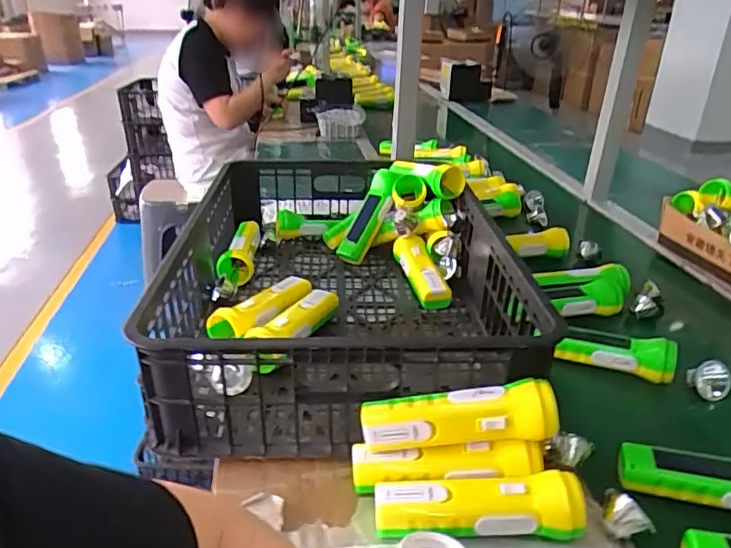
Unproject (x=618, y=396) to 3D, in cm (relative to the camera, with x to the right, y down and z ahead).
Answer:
(28.7, 13.9, 64.8)

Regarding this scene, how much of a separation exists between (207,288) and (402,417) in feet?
1.128

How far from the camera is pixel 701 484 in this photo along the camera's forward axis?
47.5cm

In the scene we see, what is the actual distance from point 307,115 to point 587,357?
0.711 m

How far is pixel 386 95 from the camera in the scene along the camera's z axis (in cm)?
117.7

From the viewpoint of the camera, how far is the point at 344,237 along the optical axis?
2.664 ft

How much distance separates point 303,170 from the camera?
2.607ft

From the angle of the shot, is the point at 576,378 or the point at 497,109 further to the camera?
the point at 497,109

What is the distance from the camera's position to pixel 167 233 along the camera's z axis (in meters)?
1.446

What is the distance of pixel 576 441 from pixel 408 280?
1.064 ft

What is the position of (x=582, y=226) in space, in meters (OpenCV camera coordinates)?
(0.401, -0.088, 1.055)

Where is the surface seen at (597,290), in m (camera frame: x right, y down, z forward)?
(0.300, 0.021, 0.739)

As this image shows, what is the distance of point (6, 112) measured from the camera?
2022 mm

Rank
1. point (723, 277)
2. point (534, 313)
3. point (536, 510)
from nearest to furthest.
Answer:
point (536, 510)
point (534, 313)
point (723, 277)

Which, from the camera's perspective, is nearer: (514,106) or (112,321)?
(514,106)

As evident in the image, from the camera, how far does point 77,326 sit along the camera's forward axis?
1.797 metres

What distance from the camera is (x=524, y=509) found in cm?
43.6

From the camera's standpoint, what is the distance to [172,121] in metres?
1.139

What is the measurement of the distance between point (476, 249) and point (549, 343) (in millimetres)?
293

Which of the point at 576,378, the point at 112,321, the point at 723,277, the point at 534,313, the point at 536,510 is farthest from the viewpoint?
the point at 112,321

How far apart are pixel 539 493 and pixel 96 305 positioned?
1665 mm

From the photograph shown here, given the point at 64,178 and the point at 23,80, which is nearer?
the point at 23,80

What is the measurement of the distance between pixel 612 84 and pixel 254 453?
837mm
